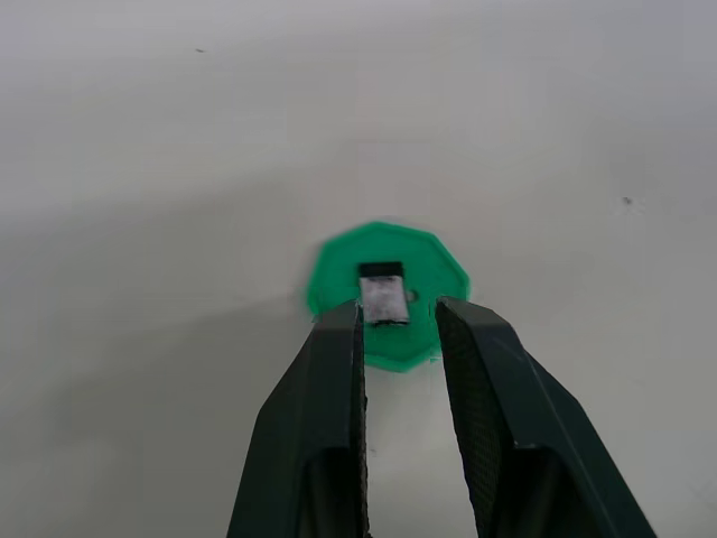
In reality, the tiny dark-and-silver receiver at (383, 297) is 13 millimetres wide.
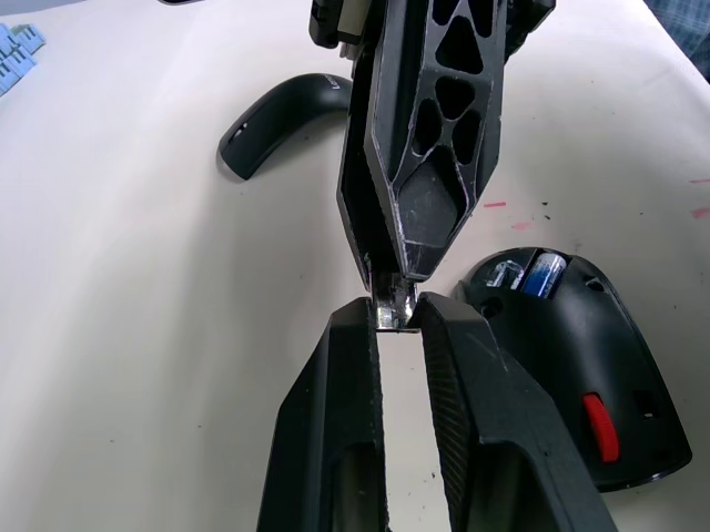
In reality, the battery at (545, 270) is 12 millimetres wide.
